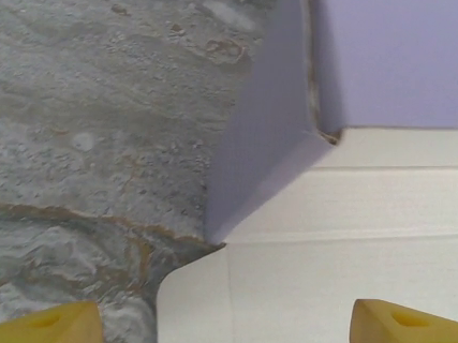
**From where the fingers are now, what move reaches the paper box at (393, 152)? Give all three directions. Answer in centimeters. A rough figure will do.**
right 4 / up 4 / forward 1

